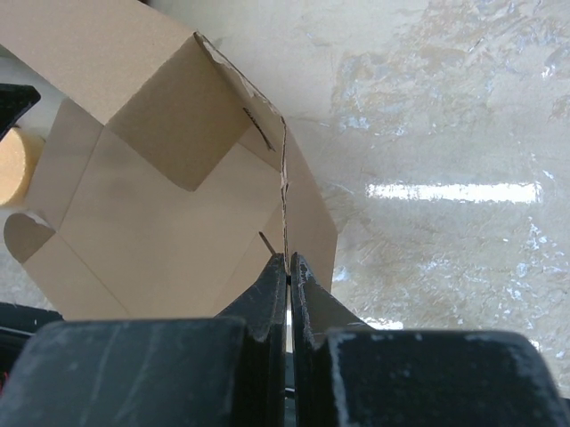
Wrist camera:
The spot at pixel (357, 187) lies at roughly 0.331m from the camera.
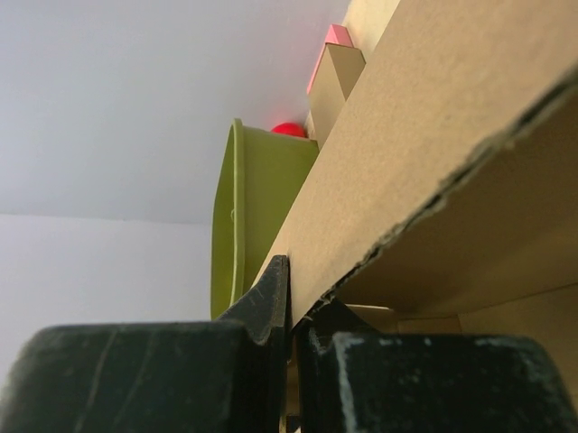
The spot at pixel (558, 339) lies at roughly 0.211m from the camera.
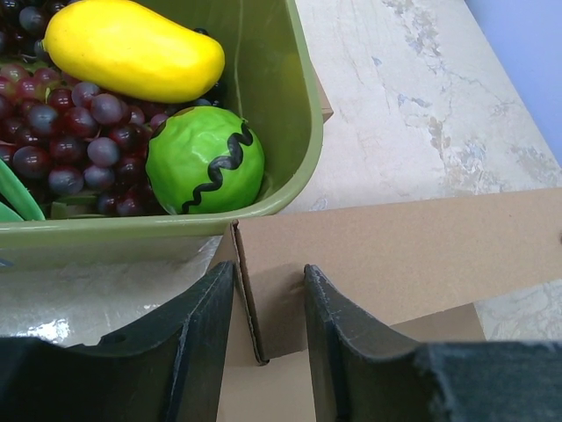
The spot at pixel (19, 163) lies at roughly 0.213m from the camera.
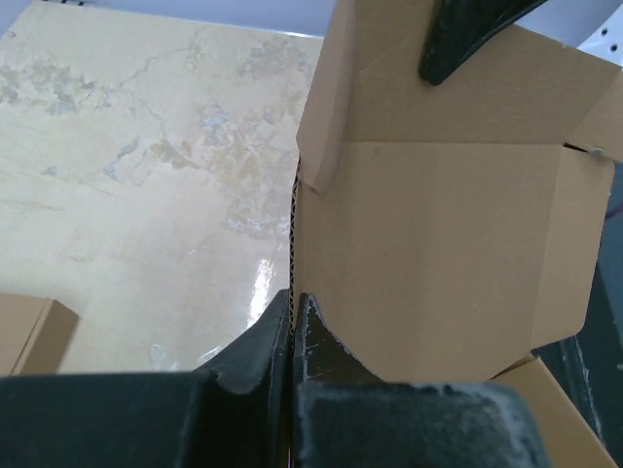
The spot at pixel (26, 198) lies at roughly 0.441m from the camera.
